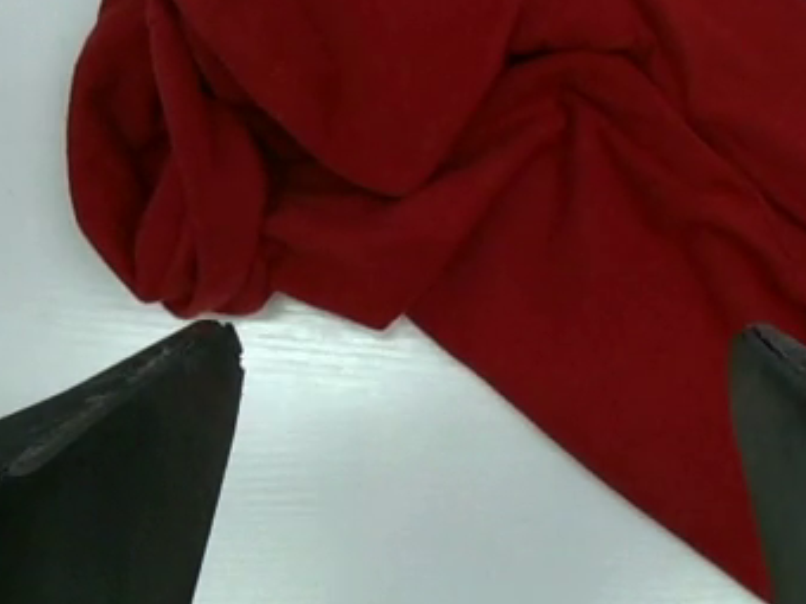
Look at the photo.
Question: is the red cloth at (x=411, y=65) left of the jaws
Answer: Yes.

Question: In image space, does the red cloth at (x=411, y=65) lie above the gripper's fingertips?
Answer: Yes.

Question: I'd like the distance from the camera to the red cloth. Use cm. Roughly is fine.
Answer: 35 cm.

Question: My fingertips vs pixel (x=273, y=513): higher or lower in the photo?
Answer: Higher.

